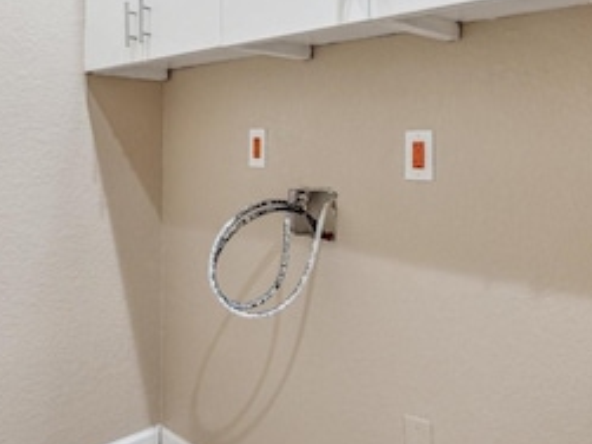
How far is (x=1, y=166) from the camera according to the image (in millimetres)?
1849

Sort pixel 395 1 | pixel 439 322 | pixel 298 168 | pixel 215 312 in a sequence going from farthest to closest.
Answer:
pixel 215 312
pixel 298 168
pixel 439 322
pixel 395 1

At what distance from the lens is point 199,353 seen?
7.05 ft

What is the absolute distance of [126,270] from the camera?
2185mm

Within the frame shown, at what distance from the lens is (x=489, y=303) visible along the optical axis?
4.31 feet

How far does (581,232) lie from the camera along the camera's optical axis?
3.80ft

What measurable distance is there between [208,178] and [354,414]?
0.87m

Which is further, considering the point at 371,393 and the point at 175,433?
the point at 175,433

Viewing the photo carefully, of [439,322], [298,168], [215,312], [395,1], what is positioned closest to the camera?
[395,1]

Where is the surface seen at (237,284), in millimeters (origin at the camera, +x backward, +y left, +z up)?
(-1949, 184, -184)

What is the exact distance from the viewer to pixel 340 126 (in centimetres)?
157

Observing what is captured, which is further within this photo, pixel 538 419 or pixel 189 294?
pixel 189 294

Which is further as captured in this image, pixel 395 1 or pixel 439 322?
pixel 439 322

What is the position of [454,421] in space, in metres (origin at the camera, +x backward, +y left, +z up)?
(-1.41, -0.35, -0.43)

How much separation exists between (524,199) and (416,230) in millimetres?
280

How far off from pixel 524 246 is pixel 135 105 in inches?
57.2

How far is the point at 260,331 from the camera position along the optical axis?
1.88 meters

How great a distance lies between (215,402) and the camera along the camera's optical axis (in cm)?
209

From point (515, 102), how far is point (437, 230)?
338mm

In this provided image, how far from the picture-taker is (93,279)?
2.10m

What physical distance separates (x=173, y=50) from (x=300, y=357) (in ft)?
3.02

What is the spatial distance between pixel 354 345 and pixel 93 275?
98cm

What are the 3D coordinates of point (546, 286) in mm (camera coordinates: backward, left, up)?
(-1221, -498, -121)
